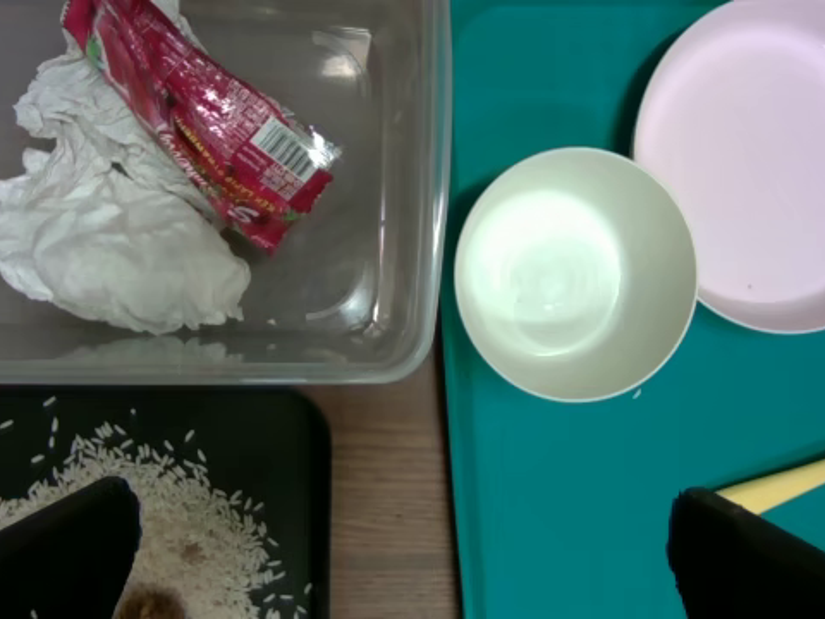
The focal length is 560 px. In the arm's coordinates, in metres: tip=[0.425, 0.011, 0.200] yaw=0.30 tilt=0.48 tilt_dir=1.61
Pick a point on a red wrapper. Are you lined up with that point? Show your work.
Red wrapper: pixel (207, 128)
Going straight down, the gripper lands at: (351, 378)
Gap right in the image ≈ -0.067 m
Gap up in the image ≈ 0.116 m
Image right, in the arm's axes = (cos(yaw), sin(yaw)) = (cos(0.30), sin(0.30)) = (0.955, 0.296)
Image up, in the arm's axes = (-sin(yaw), cos(yaw)) = (-0.296, 0.955)
Move = gap right × image right + gap up × image up = -0.067 × (0.955, 0.296) + 0.116 × (-0.296, 0.955) = (-0.098, 0.091) m
Target = tip + move = (0.425, 0.011) + (-0.098, 0.091) = (0.327, 0.102) m
Distance to move = √((-0.098)² + 0.091²) = 0.134 m
Lined up (within 0.02 m)? 0.134 ≥ 0.02, so no
